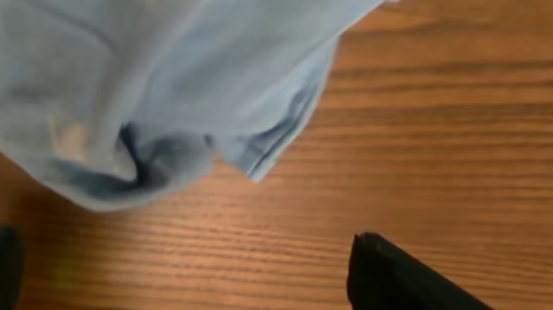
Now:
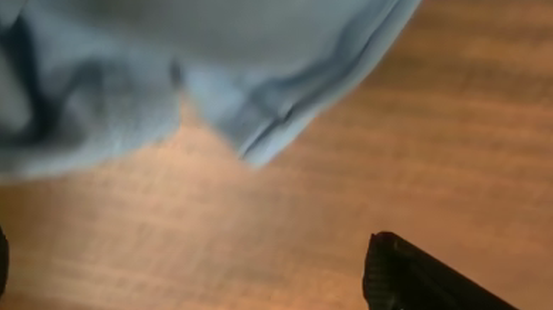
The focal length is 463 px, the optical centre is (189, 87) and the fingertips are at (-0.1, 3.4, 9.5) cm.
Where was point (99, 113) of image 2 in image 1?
[173, 166]
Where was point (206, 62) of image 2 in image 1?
[223, 131]
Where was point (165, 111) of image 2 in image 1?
[205, 160]
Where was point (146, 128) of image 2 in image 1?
[197, 170]
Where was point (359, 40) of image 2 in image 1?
[298, 109]
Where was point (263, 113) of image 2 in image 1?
[256, 153]
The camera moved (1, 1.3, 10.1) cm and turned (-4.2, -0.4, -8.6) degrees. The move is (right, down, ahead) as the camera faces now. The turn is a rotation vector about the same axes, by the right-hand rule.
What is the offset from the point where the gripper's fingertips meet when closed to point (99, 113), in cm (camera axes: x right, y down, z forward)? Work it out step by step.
Same point in image 1: (173, 166)
Lens distortion: small
Corrected for the turn = (173, 166) rotated by (4.2, 0.4, 8.6) degrees = (167, 129)
Parallax in x = 167 − 99 = 68 px
Pixels from centre = 167 − 189 = -22 px
Depth = (focal length × move right − pixels from centre × move ahead) / parallax = (463 × 1 − (-22) × 10.1) / 68 = (463 − (-222.2)) / 68 = 685.2 / 68 = 10.1 cm
Right of the camera = (x − centre x) × depth / focal length = (99 − 189) × 10.1 / 463 = -2.0 cm
Down from the camera = (y − centre y) × depth / focal length = (113 − 87) × 10.1 / 463 = 0.6 cm
Offset = (right, down, depth) − fingertips = (-2.0, 0.6, 10.1) − (-0.1, 3.4, 9.5) = (-1.9, -2.8, 0.6) cm
Between the fingers? no
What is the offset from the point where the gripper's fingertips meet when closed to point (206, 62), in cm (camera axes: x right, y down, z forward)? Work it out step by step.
Same point in image 1: (223, 131)
Lens distortion: small
Corrected for the turn = (223, 131) rotated by (4.2, 0.4, 8.6) degrees = (222, 102)
Parallax in y = 102 − 62 = 40 px
Pixels from centre = 102 − 87 = 15 px
Depth = (focal length × move down − pixels from centre × move ahead) / parallax = (463 × 1.3 − 15 × 10.1) / 40 = (601.9 − 151.5) / 40 = 450.4 / 40 = 11.3 cm
Right of the camera = (x − centre x) × depth / focal length = (206 − 189) × 11.3 / 463 = 0.4 cm
Down from the camera = (y − centre y) × depth / focal length = (62 − 87) × 11.3 / 463 = -0.6 cm
Offset = (right, down, depth) − fingertips = (0.4, -0.6, 11.3) − (-0.1, 3.4, 9.5) = (0.5, -4.0, 1.8) cm
Between the fingers? no
